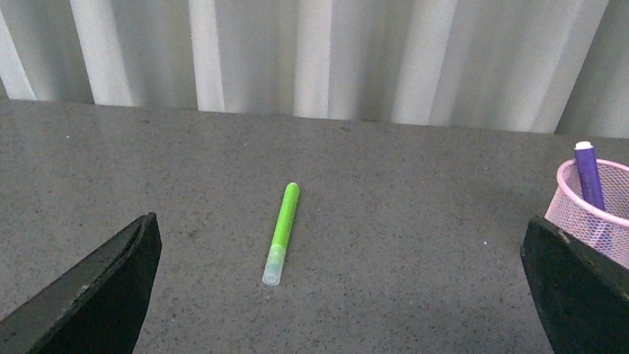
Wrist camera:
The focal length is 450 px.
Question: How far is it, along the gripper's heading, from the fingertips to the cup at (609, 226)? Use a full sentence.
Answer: The forward distance from the fingertips along the tool axis to the cup at (609, 226) is 19.8 cm.

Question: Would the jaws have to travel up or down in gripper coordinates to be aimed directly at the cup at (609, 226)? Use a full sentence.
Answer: To aim directly at the cup at (609, 226), the end effector must shift, in its own frame, down.

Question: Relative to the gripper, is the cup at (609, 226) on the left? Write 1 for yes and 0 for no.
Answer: 0

